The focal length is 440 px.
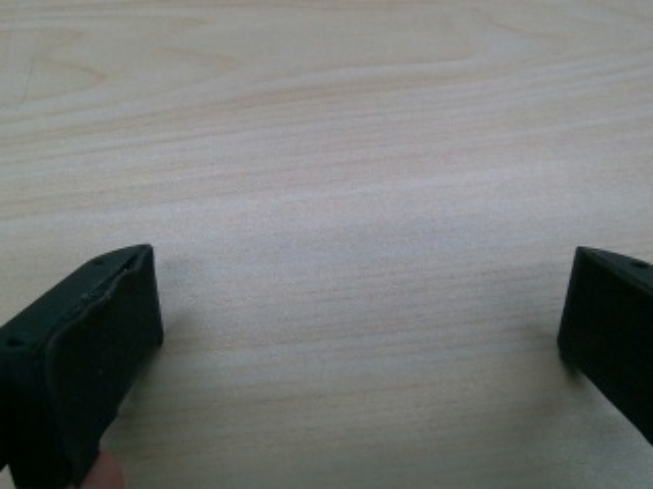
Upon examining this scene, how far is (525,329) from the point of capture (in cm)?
10.4

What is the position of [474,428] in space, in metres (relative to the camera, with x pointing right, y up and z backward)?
(0.031, -0.039, -0.094)

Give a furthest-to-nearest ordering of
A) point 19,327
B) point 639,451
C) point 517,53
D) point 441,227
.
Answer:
point 517,53 → point 441,227 → point 639,451 → point 19,327

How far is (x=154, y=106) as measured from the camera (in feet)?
0.43

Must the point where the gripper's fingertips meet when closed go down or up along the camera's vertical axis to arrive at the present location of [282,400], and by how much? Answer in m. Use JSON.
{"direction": "down", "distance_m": 0.027}

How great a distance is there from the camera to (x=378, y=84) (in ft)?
0.45

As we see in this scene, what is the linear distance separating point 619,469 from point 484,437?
27 mm

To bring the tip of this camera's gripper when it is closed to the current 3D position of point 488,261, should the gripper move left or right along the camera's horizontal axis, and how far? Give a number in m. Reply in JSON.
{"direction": "right", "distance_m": 0.032}

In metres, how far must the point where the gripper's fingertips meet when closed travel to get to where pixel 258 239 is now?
0.03

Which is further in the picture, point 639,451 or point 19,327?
point 639,451

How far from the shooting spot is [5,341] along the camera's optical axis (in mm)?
57

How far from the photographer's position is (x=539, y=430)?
9.4 cm

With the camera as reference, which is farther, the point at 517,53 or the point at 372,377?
the point at 517,53

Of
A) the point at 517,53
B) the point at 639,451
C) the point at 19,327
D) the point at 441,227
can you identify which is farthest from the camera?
the point at 517,53

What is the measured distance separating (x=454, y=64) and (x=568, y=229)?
6.3 centimetres

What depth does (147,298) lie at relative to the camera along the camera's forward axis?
3.26 inches

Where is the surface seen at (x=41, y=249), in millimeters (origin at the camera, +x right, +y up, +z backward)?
(-73, -1, -111)

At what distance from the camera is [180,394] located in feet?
0.32

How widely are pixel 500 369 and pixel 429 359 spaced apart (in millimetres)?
16

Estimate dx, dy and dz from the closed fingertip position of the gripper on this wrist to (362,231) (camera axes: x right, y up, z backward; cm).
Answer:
(0.1, 1.0, -0.2)

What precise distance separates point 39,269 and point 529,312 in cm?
12.0

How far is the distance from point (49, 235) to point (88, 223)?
0.01 m

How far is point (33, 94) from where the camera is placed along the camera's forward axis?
5.18 inches

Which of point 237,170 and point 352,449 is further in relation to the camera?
point 237,170

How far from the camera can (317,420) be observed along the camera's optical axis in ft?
0.31

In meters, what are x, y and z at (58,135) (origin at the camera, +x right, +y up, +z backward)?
(-0.078, 0.032, -0.126)

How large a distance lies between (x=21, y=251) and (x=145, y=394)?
0.05 meters
